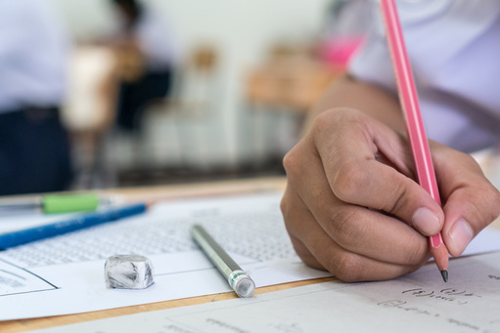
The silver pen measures 8 mm across.
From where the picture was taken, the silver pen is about 455 mm away.
